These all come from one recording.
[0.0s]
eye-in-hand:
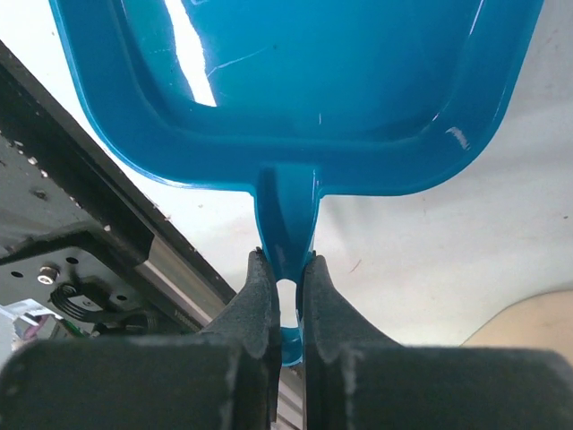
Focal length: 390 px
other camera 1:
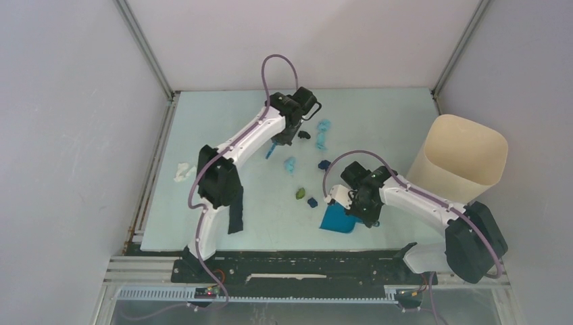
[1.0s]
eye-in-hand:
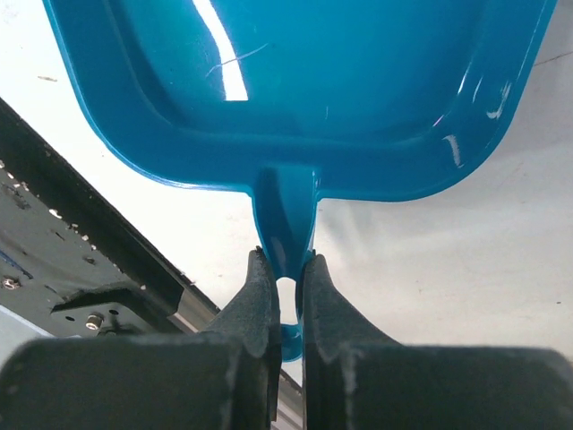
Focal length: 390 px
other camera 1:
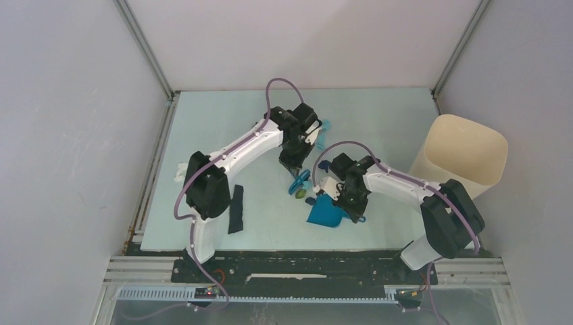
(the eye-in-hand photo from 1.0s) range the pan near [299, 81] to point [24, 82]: 10cm
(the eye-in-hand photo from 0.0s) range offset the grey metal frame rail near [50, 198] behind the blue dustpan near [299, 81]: 6cm
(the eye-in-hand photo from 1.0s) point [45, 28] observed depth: 13cm
